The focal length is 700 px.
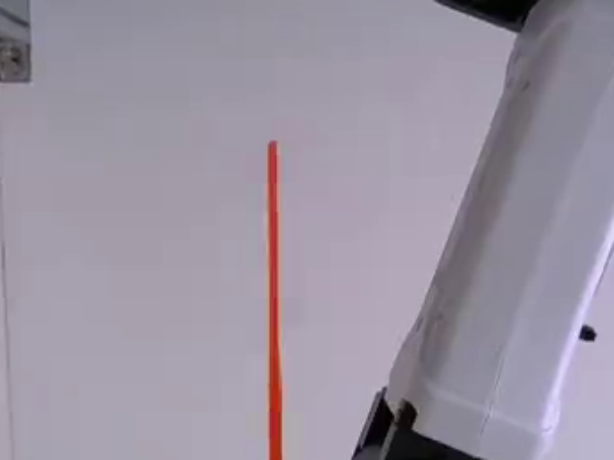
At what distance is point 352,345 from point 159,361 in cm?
21.8

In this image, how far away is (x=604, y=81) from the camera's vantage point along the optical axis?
9.91 inches

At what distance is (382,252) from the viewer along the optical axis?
783mm

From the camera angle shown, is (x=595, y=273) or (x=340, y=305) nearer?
(x=595, y=273)

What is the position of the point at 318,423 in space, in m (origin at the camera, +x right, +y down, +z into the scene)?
(0.013, 0.221, 0.795)

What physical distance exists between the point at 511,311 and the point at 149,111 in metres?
0.59

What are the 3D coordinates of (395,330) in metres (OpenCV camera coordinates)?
(0.099, 0.114, 0.790)

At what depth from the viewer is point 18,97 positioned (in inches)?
29.87

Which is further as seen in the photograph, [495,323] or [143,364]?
[143,364]

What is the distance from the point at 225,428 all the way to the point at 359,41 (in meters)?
0.46

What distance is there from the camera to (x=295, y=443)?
0.80 metres

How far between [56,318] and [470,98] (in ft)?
1.71

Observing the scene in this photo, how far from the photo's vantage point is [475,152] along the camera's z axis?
78.0 centimetres

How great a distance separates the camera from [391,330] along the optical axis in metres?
0.79

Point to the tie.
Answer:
(272, 312)

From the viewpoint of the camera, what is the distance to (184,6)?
2.490 ft

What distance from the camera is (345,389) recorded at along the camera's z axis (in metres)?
0.79
